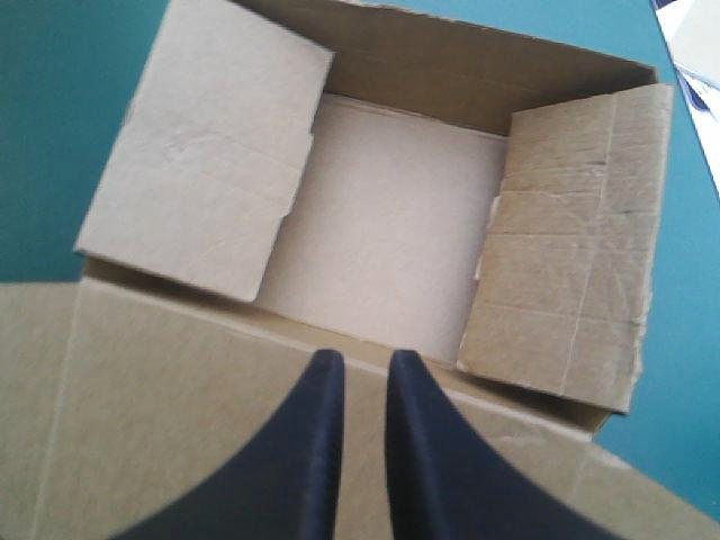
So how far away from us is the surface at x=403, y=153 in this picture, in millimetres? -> Approx. 408 mm.
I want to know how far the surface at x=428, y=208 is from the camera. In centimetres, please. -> Approx. 39.9 cm.
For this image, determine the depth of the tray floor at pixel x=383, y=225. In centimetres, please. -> Approx. 39.8 cm.
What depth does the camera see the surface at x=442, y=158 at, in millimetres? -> Approx. 406 mm.
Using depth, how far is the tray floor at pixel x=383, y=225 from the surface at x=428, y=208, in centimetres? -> Approx. 3.5 cm.
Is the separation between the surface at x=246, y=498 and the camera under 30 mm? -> No.
